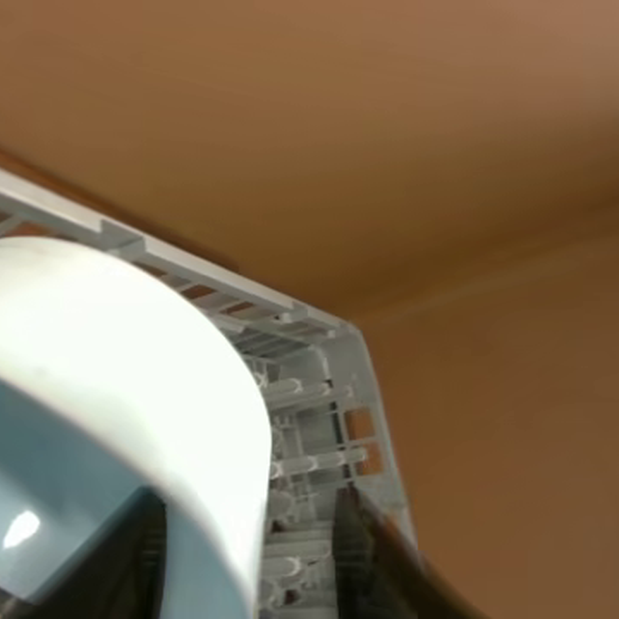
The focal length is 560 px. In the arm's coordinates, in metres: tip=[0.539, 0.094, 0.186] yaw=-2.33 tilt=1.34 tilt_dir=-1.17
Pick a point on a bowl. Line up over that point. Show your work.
Bowl: at (47, 396)
Going straight down, the gripper lands at: (219, 517)
Error right in the image: about -0.031 m
Error up in the image: about 0.012 m
Image right, in the arm's axes = (cos(yaw), sin(yaw)) = (cos(-2.33), sin(-2.33)) = (-0.688, -0.725)
Image up, in the arm's axes = (-sin(yaw), cos(yaw)) = (0.725, -0.688)
Move = error right * image right + error up * image up = -0.031 * (-0.688, -0.725) + 0.012 * (0.725, -0.688) = (0.030, 0.014) m
Target = tip + move = (0.539, 0.094) + (0.030, 0.014) = (0.569, 0.108) m
Length of the move = sqrt(0.030^2 + 0.014^2) = 0.033 m
Lined up to begin with (within 0.02 m)? 0.033 >= 0.02, so no
